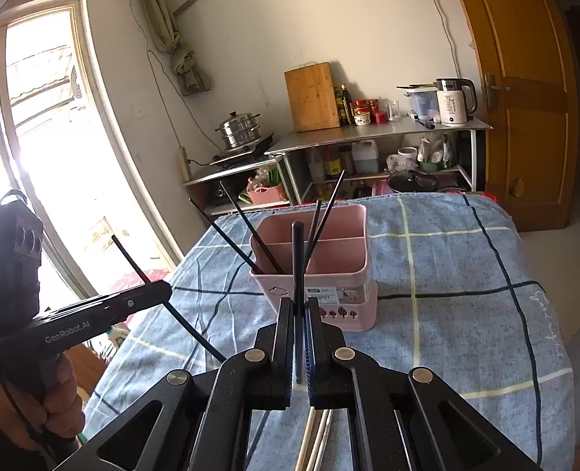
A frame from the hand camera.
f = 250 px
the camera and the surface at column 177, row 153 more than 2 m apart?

no

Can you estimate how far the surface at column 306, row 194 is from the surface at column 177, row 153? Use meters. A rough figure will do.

0.9 m

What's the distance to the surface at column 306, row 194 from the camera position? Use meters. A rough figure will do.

1.5 m

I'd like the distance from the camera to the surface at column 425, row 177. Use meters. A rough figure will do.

1.2 m

